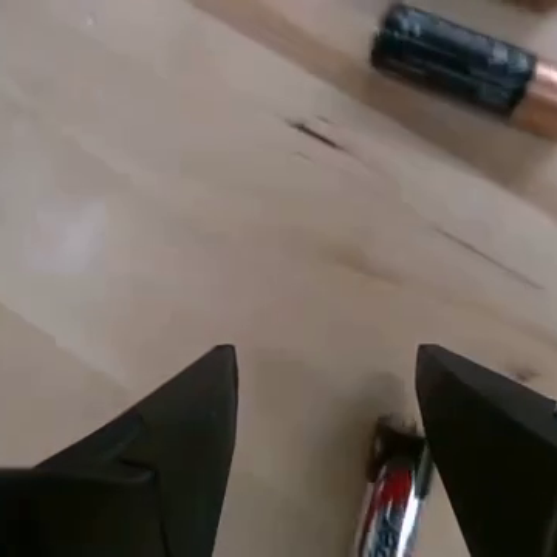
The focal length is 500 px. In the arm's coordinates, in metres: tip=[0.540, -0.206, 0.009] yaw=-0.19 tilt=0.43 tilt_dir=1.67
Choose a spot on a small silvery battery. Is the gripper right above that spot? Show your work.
Small silvery battery: pixel (392, 494)
Going straight down, the gripper lands at: (338, 358)
Error right in the image: about 0.013 m
Error up in the image: about -0.031 m
Image right, in the arm's axes = (cos(yaw), sin(yaw)) = (cos(-0.19), sin(-0.19)) = (0.982, -0.189)
Image up, in the arm's axes = (-sin(yaw), cos(yaw)) = (0.189, 0.982)
Move = error right * image right + error up * image up = 0.013 * (0.982, -0.189) + (-0.031) * (0.189, 0.982) = (0.007, -0.033) m
Target = tip + move = (0.540, -0.206) + (0.007, -0.033) = (0.547, -0.239) m
Length of the move = sqrt(0.007^2 + (-0.033)^2) = 0.034 m
Lined up (within 0.02 m)? 0.034 >= 0.02, so no
